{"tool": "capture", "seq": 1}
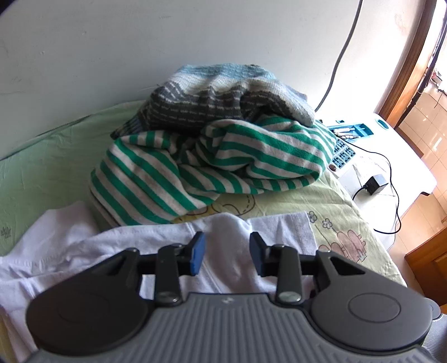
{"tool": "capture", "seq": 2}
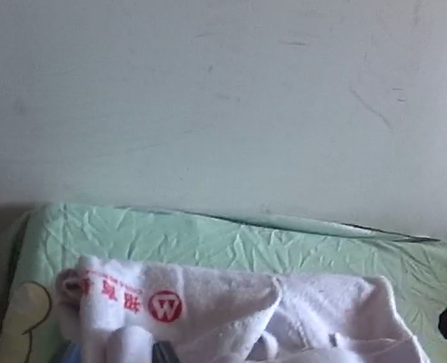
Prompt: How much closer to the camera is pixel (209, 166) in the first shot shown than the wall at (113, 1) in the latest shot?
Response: 0.071 meters

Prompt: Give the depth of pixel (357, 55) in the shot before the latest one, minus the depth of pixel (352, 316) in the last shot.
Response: 0.214 meters

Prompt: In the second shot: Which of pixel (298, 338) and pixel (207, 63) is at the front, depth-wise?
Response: pixel (298, 338)

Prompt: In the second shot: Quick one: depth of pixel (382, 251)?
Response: 0.458 meters

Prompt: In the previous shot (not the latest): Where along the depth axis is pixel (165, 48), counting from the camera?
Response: 0.314 meters

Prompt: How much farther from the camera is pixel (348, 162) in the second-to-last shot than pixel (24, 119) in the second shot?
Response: 0.144 meters

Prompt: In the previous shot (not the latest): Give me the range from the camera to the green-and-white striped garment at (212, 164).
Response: 0.232 meters

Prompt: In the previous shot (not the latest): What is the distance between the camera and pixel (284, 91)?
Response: 0.245 meters

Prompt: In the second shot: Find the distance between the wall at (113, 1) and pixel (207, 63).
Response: 0.085 meters

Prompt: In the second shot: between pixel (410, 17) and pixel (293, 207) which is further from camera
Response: pixel (293, 207)

